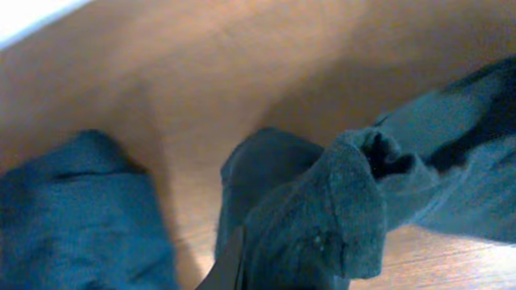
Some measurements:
<question>How far left/right, up/down and in/out from the fingertips is the navy garment at (85, 242) in cm? Reply in plain English.</question>
<answer>Approximately 22.1 cm to the left, 18.3 cm down and 17.0 cm forward.</answer>
